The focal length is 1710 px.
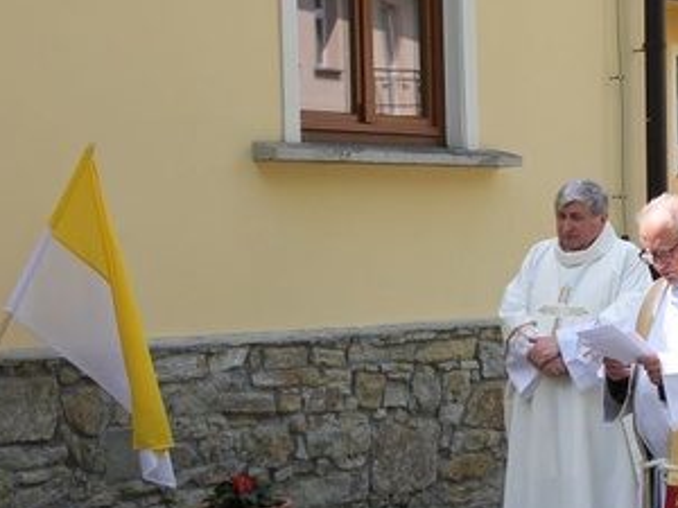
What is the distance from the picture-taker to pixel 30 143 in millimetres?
7790

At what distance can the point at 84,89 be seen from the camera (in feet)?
26.3

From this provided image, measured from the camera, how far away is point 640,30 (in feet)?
35.3

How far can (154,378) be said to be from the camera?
24.2ft

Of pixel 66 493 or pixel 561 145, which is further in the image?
pixel 561 145

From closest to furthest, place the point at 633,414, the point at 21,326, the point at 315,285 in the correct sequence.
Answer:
1. the point at 633,414
2. the point at 21,326
3. the point at 315,285

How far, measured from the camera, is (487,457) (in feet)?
31.9

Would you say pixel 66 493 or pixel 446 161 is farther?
pixel 446 161

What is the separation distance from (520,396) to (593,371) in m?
0.48

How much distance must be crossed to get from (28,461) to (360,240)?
2315 millimetres

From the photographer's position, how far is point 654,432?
6.18m

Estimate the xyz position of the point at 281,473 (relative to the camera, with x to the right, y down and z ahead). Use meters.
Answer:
(-0.29, 1.11, 8.70)

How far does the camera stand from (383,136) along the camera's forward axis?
9379 millimetres

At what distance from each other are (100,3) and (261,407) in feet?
6.91

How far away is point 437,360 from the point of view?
950 cm

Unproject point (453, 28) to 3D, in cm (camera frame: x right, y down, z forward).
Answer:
(65, -127, 973)

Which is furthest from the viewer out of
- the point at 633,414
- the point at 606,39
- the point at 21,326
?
the point at 606,39

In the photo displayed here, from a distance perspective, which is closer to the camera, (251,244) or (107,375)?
(107,375)

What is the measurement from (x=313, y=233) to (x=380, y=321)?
2.24 ft

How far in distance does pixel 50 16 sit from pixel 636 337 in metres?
3.33

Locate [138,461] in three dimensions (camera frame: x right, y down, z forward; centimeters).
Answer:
(-91, 95, 793)

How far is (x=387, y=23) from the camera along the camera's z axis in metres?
9.52

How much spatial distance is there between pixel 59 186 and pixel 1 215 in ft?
1.12
